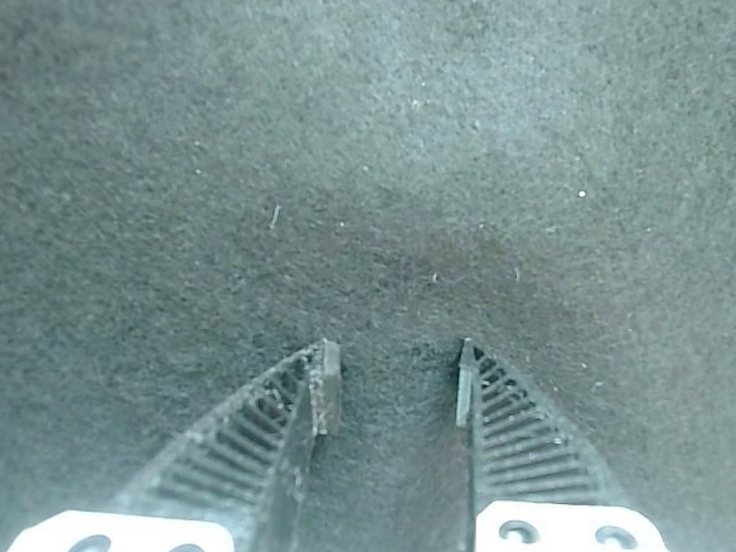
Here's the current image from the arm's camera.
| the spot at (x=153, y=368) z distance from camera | 134 mm |
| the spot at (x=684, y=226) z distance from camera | 133 mm |
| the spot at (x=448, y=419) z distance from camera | 138 mm |
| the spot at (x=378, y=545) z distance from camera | 140 mm |
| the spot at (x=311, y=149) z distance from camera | 132 mm |
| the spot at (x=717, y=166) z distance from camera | 122 mm |
